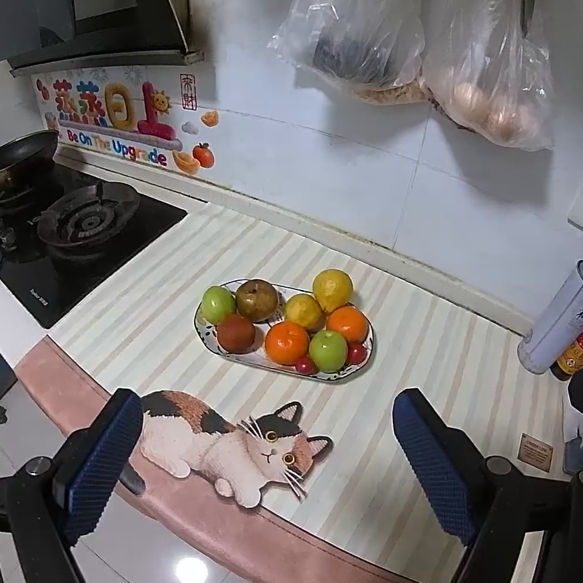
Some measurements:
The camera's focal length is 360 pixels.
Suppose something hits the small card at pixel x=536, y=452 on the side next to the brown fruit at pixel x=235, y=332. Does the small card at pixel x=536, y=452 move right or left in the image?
right
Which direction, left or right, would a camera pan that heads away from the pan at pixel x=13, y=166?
right
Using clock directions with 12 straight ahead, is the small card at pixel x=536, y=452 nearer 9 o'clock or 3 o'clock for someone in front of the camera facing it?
9 o'clock
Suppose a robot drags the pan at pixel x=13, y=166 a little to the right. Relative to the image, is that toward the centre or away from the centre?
toward the centre
